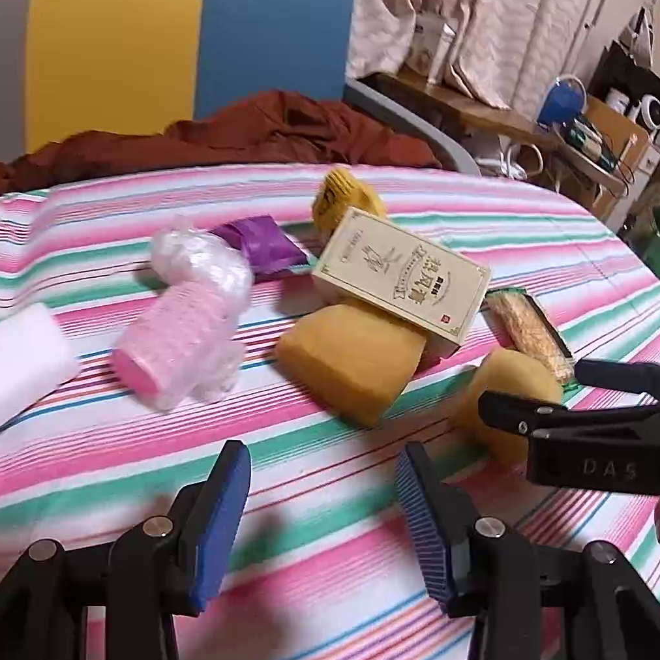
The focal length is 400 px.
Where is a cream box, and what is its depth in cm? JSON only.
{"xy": [400, 282], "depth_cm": 22.0}
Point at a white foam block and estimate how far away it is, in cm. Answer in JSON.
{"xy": [2, 370], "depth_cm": 15.4}
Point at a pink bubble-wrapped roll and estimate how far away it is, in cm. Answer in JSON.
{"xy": [180, 336], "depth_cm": 18.5}
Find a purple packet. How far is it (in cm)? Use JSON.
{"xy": [260, 242], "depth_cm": 25.4}
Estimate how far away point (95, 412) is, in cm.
17.6
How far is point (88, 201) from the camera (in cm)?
29.4
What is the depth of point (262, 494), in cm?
17.1
